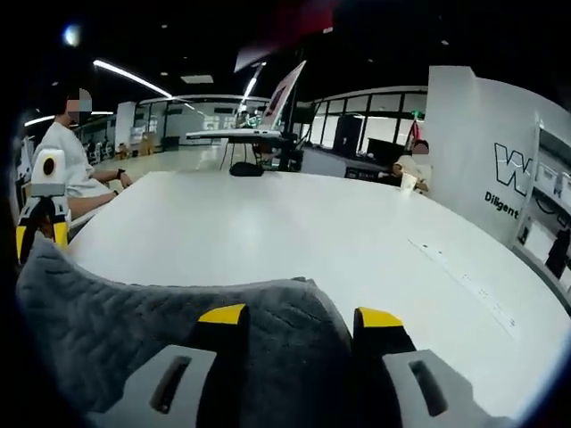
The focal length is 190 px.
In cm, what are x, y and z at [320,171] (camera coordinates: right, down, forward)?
(35.2, -71.3, 254.9)

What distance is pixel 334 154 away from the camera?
229.8 cm

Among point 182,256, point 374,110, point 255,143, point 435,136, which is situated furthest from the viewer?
point 374,110

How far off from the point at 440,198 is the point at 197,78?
20.643ft

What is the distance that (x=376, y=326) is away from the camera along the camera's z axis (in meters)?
0.080

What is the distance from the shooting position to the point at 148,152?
4677mm

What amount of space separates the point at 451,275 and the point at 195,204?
442 millimetres

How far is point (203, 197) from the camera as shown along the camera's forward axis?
33.1cm

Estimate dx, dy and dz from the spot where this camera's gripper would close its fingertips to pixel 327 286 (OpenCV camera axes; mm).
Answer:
(20, 7, 48)

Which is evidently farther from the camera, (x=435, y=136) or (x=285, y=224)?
(x=435, y=136)

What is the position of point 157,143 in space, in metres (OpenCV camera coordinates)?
(-4.641, -2.684, 4.657)

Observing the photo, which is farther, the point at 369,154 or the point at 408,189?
the point at 369,154

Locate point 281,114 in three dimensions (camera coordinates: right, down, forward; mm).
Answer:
(-40, -312, 479)

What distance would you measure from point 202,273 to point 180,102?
22.232 feet

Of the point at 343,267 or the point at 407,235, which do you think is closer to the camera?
the point at 343,267

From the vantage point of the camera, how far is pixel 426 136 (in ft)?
6.420

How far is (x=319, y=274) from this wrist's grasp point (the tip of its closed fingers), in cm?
6.5

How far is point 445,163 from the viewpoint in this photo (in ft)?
5.855

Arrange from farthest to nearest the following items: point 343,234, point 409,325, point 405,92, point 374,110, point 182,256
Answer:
point 374,110
point 405,92
point 343,234
point 182,256
point 409,325

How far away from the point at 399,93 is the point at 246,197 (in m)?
4.281

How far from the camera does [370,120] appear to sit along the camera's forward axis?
373.4cm

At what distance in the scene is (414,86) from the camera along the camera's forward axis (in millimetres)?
2400

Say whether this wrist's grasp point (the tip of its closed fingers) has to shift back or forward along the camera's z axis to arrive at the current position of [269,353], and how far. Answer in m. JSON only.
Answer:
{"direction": "back", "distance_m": 0.033}

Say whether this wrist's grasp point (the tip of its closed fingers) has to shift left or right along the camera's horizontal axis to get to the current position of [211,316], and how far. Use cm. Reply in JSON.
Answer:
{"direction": "left", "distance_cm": 5.8}

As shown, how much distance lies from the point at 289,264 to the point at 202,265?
0.304 ft

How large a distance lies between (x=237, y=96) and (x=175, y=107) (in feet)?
7.075

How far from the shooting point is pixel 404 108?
2800 mm
